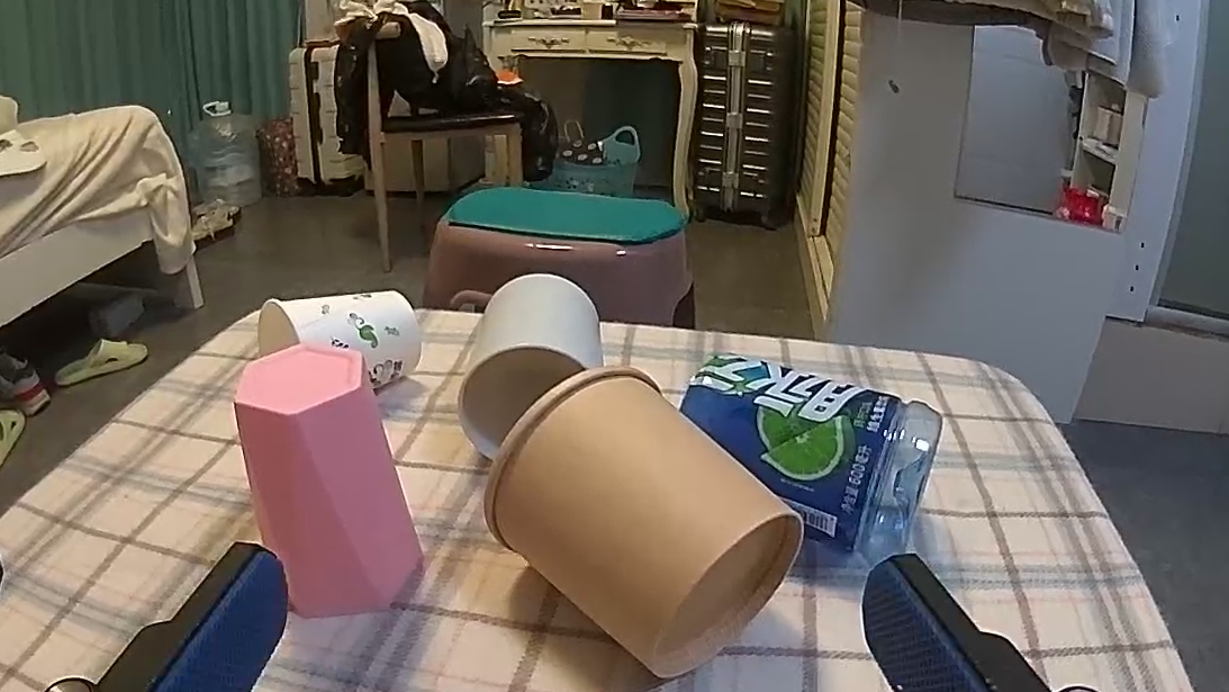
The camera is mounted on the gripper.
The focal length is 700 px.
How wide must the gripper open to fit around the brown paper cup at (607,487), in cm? 7.4 cm
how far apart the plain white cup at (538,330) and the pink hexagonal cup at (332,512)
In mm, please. 137 mm
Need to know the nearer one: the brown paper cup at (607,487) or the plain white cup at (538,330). the brown paper cup
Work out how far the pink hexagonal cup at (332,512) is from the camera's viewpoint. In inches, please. 9.2 in
